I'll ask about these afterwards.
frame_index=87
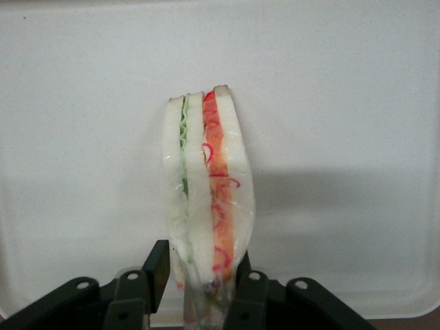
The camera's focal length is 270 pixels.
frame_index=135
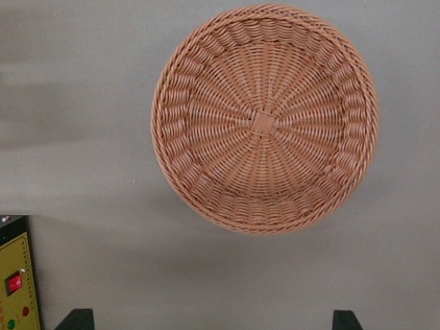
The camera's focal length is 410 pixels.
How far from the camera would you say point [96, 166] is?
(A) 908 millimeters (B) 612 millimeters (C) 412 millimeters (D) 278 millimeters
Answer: B
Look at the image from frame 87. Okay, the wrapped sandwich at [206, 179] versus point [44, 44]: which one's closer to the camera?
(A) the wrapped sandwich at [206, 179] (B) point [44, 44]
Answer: A
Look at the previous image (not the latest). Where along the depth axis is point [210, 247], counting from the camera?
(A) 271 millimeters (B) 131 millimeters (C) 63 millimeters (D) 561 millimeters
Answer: B
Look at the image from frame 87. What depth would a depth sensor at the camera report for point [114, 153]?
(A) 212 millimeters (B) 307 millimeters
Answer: A
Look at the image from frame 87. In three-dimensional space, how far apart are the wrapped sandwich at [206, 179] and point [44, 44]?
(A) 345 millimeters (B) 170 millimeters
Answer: B
